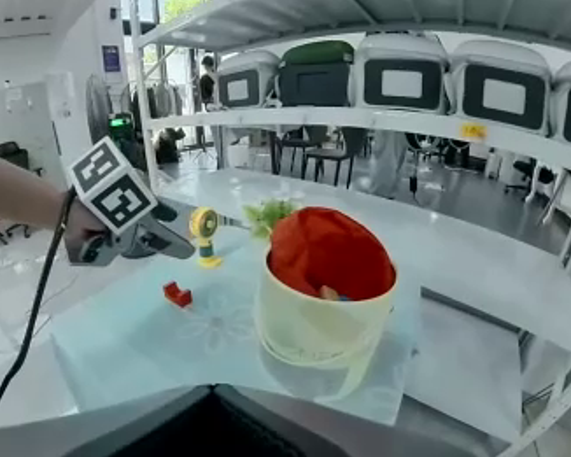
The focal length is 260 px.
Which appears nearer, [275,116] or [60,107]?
[275,116]

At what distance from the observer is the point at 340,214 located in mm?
404

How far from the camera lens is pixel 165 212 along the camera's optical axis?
0.417 meters

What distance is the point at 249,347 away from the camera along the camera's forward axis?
1.399 feet

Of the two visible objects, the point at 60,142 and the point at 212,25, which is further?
the point at 60,142

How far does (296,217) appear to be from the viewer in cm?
38.7

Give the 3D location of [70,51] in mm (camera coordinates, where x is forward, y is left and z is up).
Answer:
(2739, 2959, 2787)

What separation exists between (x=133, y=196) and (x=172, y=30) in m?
1.087

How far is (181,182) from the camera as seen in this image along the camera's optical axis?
147.1cm

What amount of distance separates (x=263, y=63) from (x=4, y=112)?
147.50 inches

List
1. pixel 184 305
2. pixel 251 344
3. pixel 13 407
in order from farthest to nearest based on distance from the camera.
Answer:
1. pixel 13 407
2. pixel 184 305
3. pixel 251 344

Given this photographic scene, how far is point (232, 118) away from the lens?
93.0cm

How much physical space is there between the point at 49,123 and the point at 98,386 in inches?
162.90

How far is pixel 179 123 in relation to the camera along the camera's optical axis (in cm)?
108.4

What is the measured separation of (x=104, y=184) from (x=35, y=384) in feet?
4.450

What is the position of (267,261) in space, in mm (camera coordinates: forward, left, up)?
(340, 23, -43)

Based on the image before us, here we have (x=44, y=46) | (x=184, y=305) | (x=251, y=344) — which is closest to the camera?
(x=251, y=344)

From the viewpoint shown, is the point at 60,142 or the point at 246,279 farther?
the point at 60,142

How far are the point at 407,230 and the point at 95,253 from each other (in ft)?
3.281

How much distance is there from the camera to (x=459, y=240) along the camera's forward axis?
958 mm

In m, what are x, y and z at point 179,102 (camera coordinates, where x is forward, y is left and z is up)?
(4.308, 1.799, 2.327)

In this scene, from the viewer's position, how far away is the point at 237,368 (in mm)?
381

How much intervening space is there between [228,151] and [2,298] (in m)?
2.105
